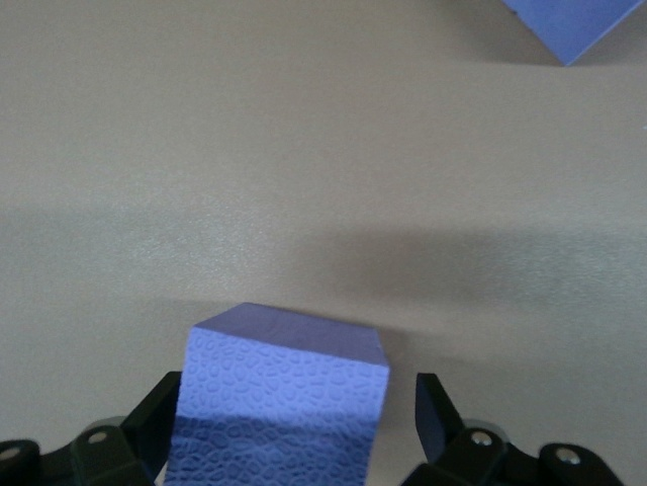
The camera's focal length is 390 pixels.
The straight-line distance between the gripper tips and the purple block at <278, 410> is 2.1 inches.
